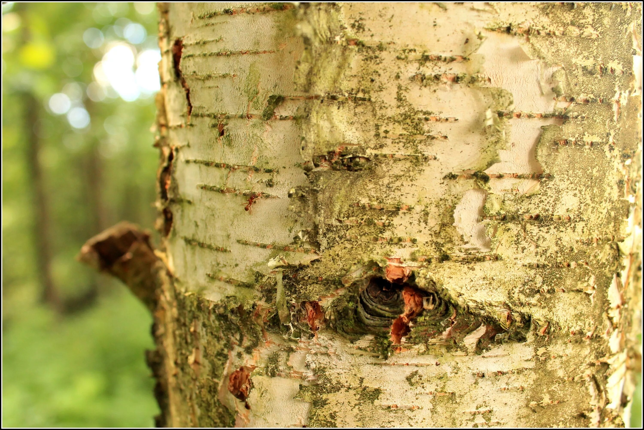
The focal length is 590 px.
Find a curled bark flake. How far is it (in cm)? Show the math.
Position in the image: (407, 313)
Endpoints: (395, 344), (416, 289)
Apparent span = √((416 − 395)² + (344 − 289)²) = 59 px
True span ≈ 2.3 cm
Depth = focal length × true span ÷ apparent span = 590 × 2.3 ÷ 59 = 23.0 cm
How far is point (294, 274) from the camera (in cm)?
23.6
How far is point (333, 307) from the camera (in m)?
0.232
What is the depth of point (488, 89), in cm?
22.3
